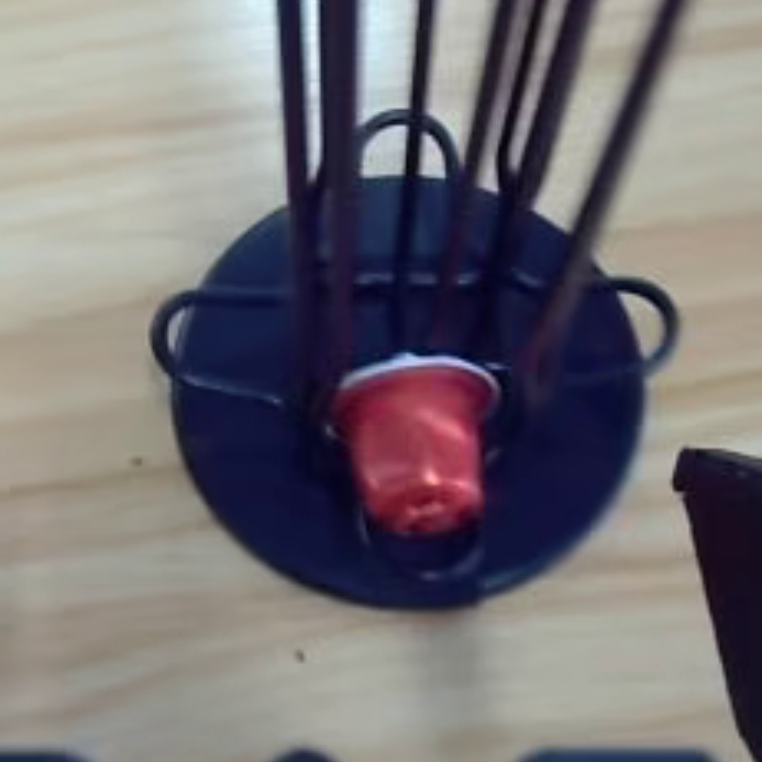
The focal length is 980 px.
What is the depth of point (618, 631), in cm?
21.5
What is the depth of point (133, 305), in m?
0.244
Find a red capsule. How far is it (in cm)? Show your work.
Position in the image: (407, 440)
Edge pixels: (415, 354), (415, 539)
Span in the image = 539 - 354 = 185 px
Physical span: about 3.6 cm
Depth = focal length * physical span / span in the image = 980 * 3.6 / 185 = 19.1 cm
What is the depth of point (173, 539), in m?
0.224
